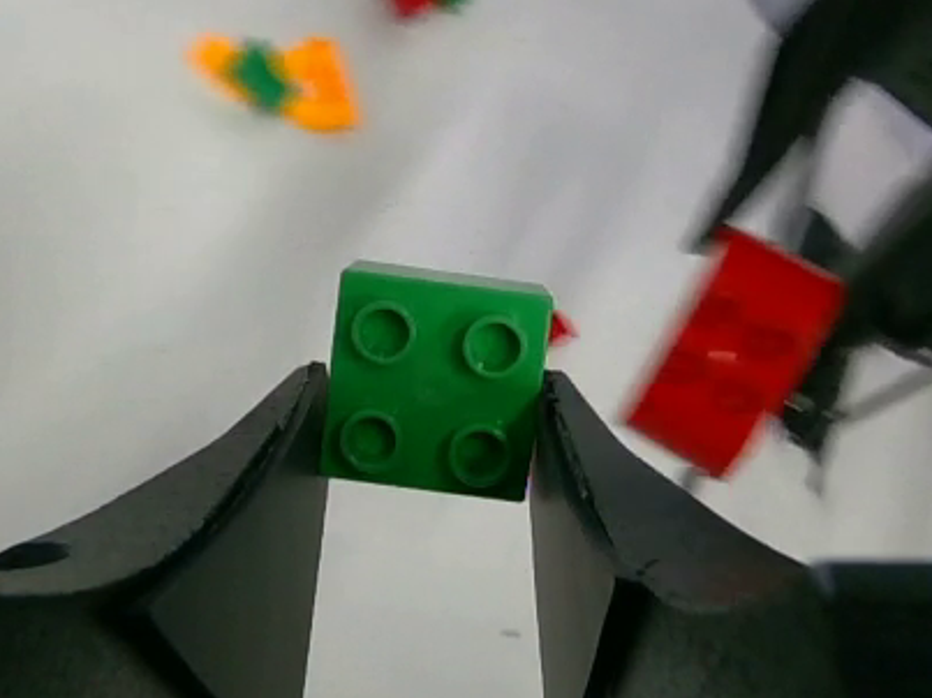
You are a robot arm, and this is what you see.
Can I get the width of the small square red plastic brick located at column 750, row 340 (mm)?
Around 32 mm, I'd say.
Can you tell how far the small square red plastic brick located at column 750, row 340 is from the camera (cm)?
The small square red plastic brick located at column 750, row 340 sits about 22.6 cm away.
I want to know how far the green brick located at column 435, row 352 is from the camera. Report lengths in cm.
Maybe 13.4 cm.
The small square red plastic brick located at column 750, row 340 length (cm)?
5.9 cm, roughly.
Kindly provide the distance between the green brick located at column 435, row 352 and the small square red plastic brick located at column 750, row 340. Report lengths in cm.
roughly 11.9 cm
